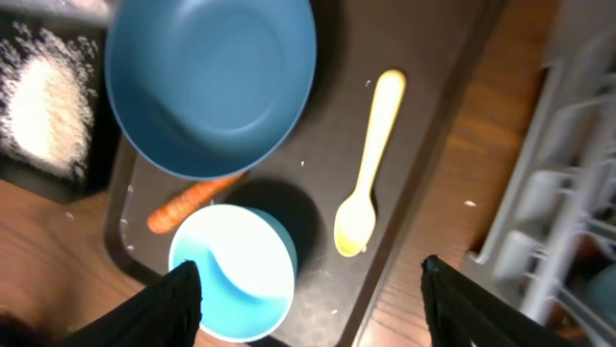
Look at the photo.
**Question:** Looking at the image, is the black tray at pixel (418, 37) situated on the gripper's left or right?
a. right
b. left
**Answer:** a

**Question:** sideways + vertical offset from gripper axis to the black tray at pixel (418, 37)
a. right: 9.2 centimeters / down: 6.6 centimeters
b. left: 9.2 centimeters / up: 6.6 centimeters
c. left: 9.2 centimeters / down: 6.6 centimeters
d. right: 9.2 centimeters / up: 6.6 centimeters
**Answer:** d

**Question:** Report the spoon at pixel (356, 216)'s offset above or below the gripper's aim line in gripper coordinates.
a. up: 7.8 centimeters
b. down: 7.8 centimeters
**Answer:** b

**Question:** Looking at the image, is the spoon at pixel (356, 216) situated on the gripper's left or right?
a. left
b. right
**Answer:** b

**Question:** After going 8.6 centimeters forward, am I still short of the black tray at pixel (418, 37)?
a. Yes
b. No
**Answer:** a

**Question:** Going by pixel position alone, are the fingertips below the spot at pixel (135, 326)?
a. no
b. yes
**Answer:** a

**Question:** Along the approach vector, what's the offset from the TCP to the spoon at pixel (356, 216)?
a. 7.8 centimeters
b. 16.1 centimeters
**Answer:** b

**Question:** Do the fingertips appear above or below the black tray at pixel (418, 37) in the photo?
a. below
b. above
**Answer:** a

